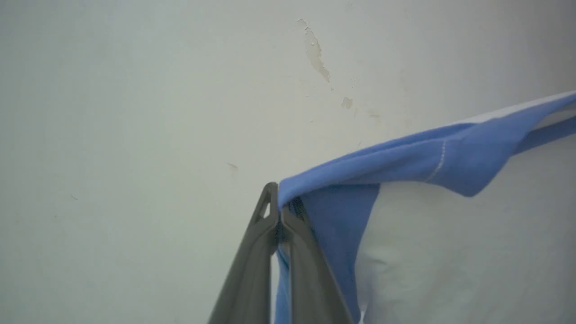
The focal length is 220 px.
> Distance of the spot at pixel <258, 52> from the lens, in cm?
36.0 cm.
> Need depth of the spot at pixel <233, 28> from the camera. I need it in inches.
I'd say 13.9 in.
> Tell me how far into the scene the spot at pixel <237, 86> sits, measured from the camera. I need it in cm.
Estimated at 35.7 cm.
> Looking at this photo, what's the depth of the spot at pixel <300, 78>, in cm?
Its depth is about 37.6 cm.
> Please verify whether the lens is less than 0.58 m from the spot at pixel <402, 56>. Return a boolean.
true
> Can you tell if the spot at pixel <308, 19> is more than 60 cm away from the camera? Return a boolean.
false
